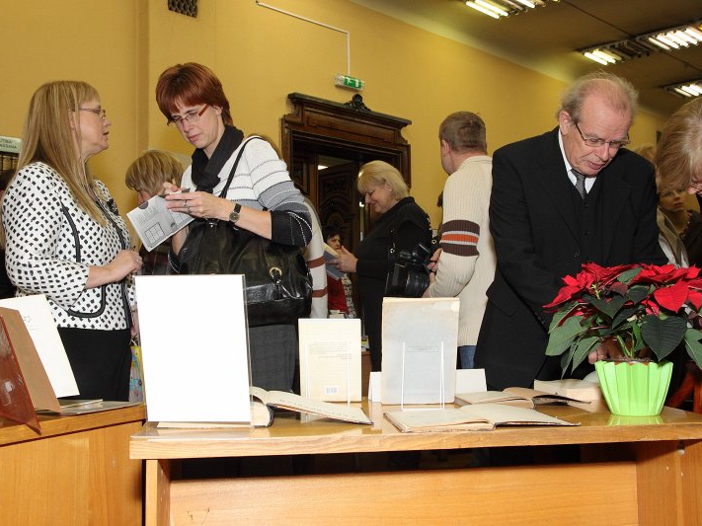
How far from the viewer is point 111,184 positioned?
188 inches

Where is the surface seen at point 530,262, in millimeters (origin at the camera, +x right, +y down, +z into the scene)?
(458, -3, 1942)

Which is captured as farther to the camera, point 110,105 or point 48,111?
point 110,105

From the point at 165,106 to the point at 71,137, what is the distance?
0.97 feet

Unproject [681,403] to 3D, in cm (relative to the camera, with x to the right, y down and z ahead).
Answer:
(83, 35, 190)

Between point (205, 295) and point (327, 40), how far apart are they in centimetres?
517

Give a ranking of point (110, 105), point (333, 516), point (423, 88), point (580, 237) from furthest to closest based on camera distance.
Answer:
point (423, 88)
point (110, 105)
point (580, 237)
point (333, 516)

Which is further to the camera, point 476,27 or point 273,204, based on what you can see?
point 476,27

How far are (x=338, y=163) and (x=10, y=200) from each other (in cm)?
544

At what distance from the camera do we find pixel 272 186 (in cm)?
214

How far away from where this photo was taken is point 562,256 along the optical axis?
6.63 ft

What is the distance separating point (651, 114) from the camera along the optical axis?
10121 mm

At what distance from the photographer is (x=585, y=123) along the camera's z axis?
1.96m

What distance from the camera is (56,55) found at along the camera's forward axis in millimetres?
4512

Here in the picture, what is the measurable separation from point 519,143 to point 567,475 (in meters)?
0.94

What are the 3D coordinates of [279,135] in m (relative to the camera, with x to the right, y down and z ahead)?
(-0.53, -0.95, 5.68)

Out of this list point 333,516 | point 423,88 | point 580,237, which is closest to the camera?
point 333,516

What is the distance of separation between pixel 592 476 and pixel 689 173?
876 millimetres

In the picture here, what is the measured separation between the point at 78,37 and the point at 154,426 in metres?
3.91

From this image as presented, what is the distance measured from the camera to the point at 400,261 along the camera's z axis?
318 centimetres

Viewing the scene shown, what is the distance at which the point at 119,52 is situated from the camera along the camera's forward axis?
4801mm

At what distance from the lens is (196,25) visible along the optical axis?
5.04 meters

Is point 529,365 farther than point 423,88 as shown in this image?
No
